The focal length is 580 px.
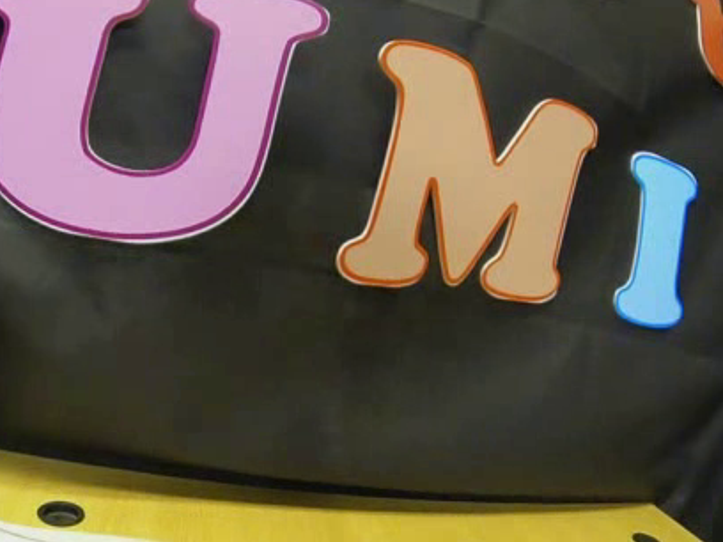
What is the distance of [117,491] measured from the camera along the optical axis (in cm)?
53.2

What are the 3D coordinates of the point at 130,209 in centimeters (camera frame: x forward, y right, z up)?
(49.7, -21.1, 7.1)

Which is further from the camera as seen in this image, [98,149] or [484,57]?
[484,57]

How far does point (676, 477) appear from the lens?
740 mm

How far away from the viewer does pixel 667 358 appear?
0.683 meters

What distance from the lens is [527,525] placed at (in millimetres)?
652

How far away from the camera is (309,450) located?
610 mm

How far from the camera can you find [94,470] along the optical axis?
0.569 metres

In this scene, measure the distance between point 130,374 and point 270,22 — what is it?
435mm

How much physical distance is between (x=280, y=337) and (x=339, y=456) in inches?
7.16

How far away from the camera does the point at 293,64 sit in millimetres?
529

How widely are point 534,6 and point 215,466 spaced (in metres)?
0.739

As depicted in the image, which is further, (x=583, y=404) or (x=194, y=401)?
(x=583, y=404)

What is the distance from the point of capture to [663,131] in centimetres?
66.2

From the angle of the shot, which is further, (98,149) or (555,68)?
(555,68)

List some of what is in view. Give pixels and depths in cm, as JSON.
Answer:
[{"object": "table", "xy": [335, 528], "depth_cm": 56.2}]

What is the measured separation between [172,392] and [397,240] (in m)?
0.296

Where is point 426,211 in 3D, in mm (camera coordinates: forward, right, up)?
(596, 69, 72)
